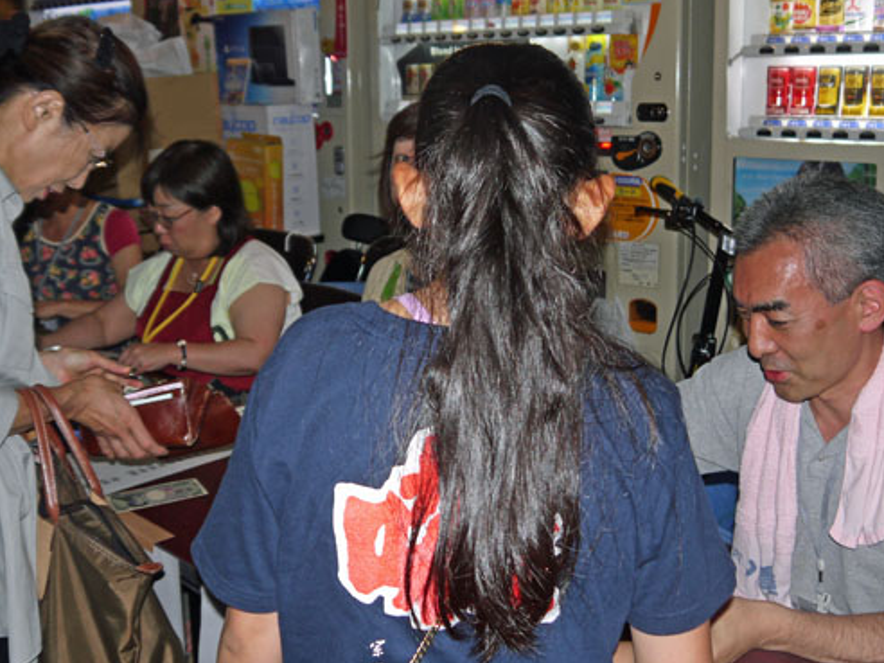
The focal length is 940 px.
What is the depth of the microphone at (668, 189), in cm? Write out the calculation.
Edges: (652, 178), (682, 204)
Physical size across the line of sight ≈ 17.9 cm
Size in the image = √((682 − 652)² + (204 − 178)²) = 40 px
Depth = focal length × physical size / size in the image = 940 × 17.9 / 40 = 420.6 cm
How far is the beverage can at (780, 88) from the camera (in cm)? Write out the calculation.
Edges: (779, 66), (776, 116)
Physical size across the line of sight ≈ 23.1 cm
Size in the image = √((779 − 776)² + (116 − 66)²) = 50 px
Depth = focal length × physical size / size in the image = 940 × 23.1 / 50 = 434.3 cm
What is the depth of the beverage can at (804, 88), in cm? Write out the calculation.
Edges: (804, 66), (801, 115)
Physical size across the line of sight ≈ 22.2 cm
Size in the image = √((804 − 801)² + (115 − 66)²) = 49 px
Depth = focal length × physical size / size in the image = 940 × 22.2 / 49 = 425.9 cm
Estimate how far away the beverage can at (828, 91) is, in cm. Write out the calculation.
Edges: (829, 66), (827, 115)
Physical size across the line of sight ≈ 21.8 cm
Size in the image = √((829 − 827)² + (115 − 66)²) = 49 px
Depth = focal length × physical size / size in the image = 940 × 21.8 / 49 = 418.2 cm
